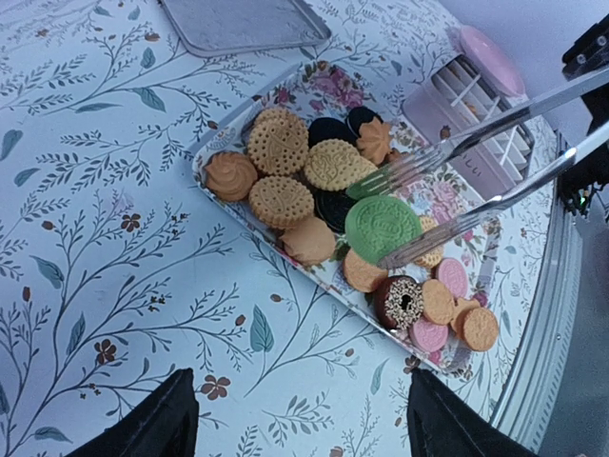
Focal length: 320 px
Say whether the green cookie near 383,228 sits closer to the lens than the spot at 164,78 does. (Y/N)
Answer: Y.
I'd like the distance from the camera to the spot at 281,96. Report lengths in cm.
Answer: Its depth is about 29.0 cm.
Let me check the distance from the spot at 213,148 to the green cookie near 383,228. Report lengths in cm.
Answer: I get 14.2 cm.
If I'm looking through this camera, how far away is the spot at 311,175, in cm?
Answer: Estimated at 25.5 cm.
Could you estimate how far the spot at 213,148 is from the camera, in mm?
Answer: Depth: 237 mm.
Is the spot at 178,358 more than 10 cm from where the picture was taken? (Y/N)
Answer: Y.
